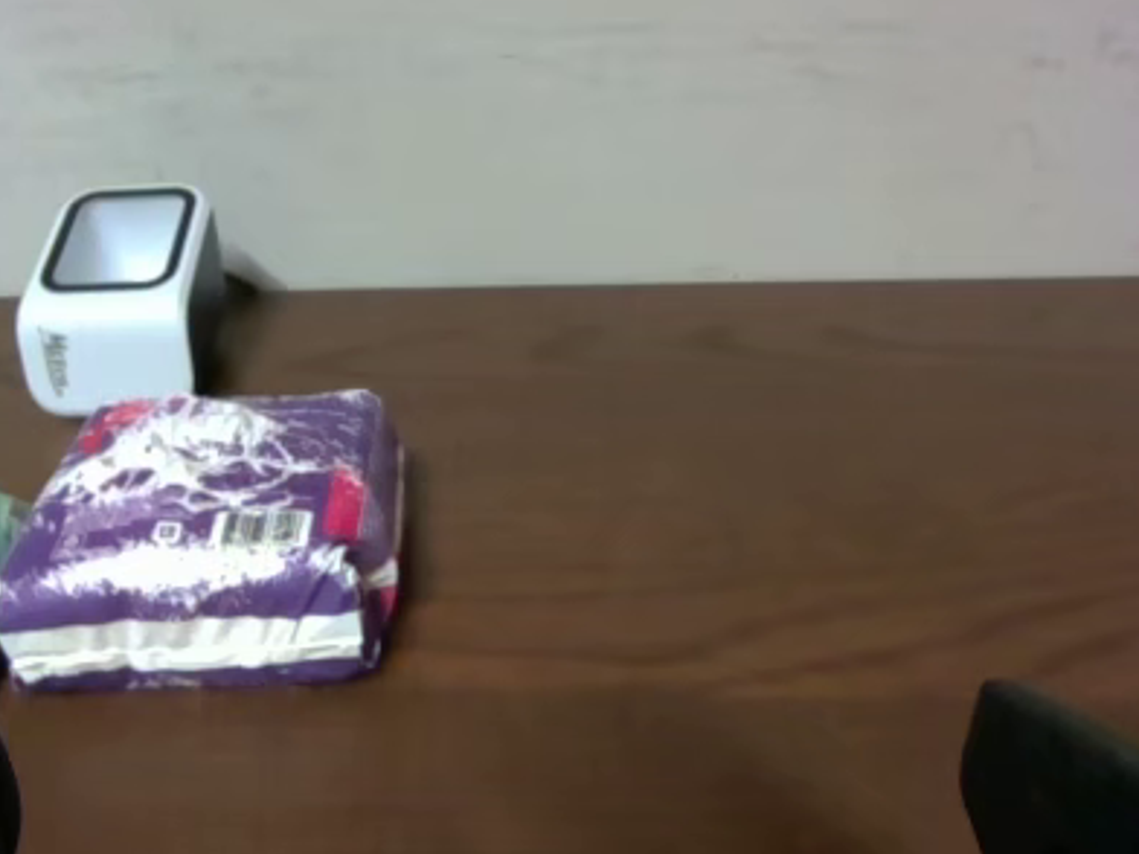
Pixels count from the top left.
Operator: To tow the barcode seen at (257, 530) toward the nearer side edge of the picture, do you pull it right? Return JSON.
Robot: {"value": "no"}
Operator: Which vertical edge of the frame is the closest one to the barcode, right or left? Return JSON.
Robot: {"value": "left"}
